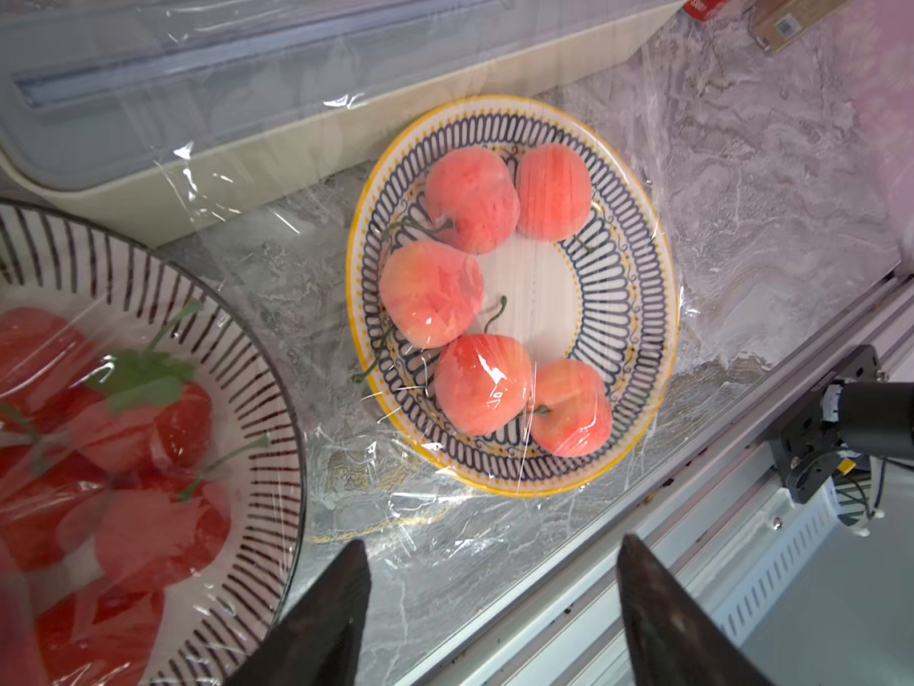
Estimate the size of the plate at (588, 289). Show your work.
Actual size ≈ 20.5 cm
Edges: (477, 98), (545, 495)
Apparent size = √((545 − 477)² + (495 − 98)²) = 403 px
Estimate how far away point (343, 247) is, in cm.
20.6
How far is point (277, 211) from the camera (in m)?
0.20
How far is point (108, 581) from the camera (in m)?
0.13
